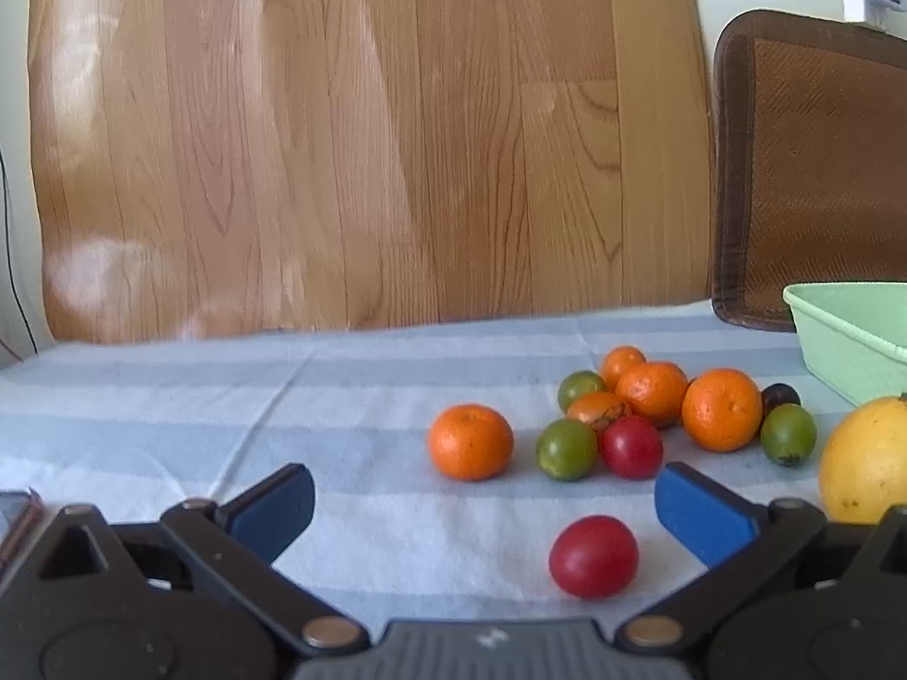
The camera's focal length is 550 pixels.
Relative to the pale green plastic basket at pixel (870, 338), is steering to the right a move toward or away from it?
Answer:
toward
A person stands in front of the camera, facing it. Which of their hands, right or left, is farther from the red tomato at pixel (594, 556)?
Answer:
right
